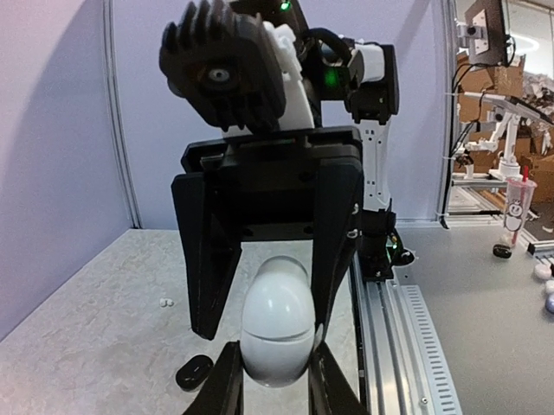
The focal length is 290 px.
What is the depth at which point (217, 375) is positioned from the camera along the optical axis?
0.233ft

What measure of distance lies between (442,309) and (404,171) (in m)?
0.438

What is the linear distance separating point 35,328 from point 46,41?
708 mm

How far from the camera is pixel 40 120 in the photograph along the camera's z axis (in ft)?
1.842

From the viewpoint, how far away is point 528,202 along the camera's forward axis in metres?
0.565

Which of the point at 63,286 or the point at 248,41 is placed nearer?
the point at 248,41

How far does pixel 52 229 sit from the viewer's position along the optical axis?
2.012ft

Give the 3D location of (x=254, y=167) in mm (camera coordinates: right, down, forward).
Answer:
(-10, -18, 145)

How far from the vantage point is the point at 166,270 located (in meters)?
0.680

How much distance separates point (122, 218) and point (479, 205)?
1273 mm

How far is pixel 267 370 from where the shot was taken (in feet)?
0.262

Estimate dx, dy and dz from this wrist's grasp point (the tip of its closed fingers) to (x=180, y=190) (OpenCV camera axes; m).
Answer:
(-0.048, -0.059, 0.052)

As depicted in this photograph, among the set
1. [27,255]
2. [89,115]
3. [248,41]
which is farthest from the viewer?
[89,115]

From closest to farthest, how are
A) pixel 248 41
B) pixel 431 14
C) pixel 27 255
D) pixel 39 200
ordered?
1. pixel 248 41
2. pixel 27 255
3. pixel 39 200
4. pixel 431 14

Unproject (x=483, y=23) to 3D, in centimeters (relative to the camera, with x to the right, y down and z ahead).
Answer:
(55.6, -47.9, 54.6)

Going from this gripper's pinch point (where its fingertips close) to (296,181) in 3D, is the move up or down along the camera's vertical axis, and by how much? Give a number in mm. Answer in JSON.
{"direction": "up", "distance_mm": 64}

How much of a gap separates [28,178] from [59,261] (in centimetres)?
23.4

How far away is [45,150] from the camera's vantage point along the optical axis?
0.589m

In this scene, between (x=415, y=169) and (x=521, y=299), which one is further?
(x=415, y=169)

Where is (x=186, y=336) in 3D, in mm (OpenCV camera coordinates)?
(-155, 235, 468)

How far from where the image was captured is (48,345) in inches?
16.19

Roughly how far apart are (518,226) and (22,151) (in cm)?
124.8

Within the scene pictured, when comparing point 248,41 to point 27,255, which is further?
point 27,255

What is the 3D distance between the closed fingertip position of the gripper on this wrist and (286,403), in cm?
32.7

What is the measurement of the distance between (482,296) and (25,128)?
108.5 centimetres

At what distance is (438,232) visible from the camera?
0.749 metres

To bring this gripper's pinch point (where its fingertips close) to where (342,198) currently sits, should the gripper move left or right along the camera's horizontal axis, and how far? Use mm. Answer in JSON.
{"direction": "right", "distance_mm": 29}
